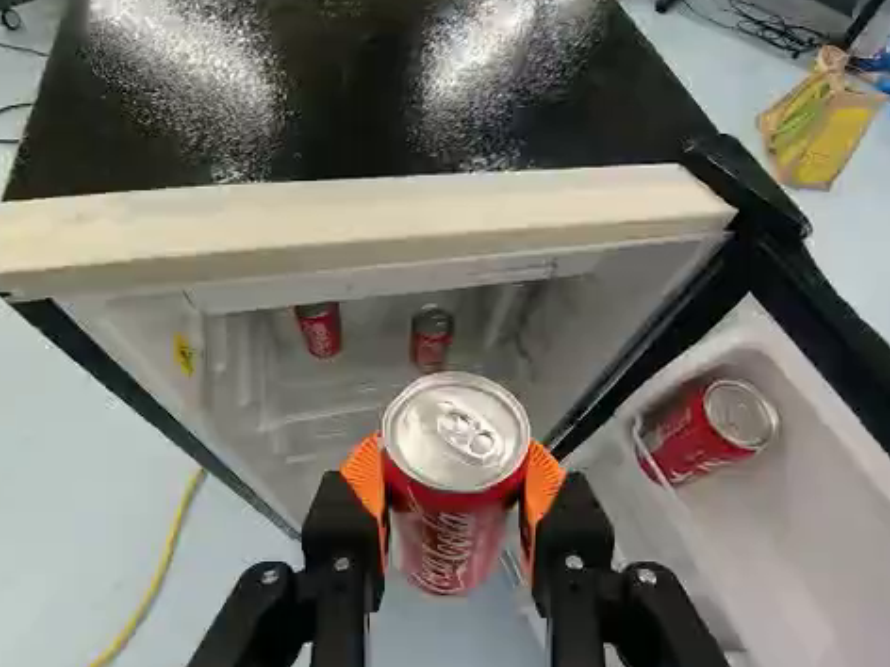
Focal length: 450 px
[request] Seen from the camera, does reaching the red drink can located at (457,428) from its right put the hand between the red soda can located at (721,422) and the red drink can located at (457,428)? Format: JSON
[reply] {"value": "yes"}
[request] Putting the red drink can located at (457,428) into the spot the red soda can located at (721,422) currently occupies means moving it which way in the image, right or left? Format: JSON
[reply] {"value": "right"}
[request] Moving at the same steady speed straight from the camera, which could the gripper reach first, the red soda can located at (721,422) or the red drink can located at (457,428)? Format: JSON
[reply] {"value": "the red drink can"}
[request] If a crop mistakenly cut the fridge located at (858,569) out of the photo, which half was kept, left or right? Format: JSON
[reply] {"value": "left"}
